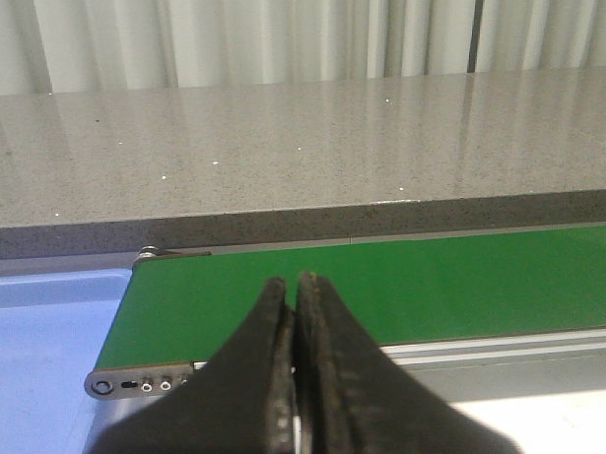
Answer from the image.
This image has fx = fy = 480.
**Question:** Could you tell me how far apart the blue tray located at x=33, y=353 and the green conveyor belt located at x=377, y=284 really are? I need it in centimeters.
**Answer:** 34.6cm

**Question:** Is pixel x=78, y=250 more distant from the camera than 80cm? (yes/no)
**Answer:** no

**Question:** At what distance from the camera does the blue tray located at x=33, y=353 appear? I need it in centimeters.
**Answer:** 48.8cm

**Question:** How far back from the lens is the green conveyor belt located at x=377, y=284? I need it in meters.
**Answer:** 0.451m

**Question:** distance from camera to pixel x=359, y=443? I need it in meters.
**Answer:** 0.062m

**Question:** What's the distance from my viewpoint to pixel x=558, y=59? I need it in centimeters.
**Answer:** 116.1cm

